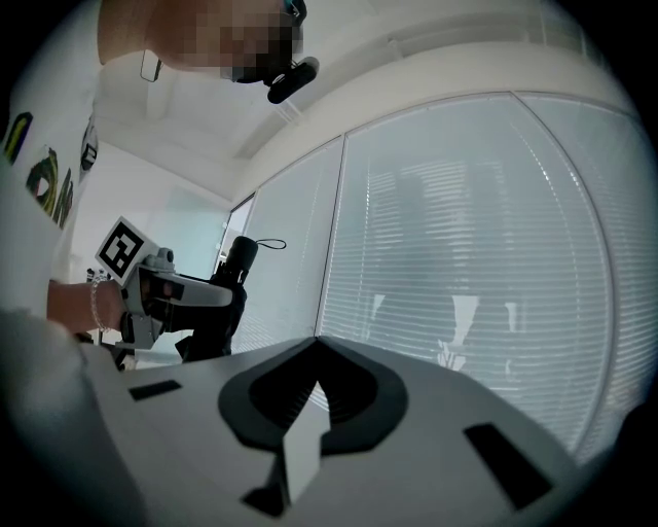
Q: Any umbrella in view?
A: yes
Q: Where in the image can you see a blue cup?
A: This image doesn't seem to have a blue cup in it.
Q: Farther one, the spot at column 280, row 331 or the spot at column 245, row 346?
A: the spot at column 245, row 346
Q: Which is at less depth: the spot at column 437, row 247 or the spot at column 346, row 319?
A: the spot at column 437, row 247
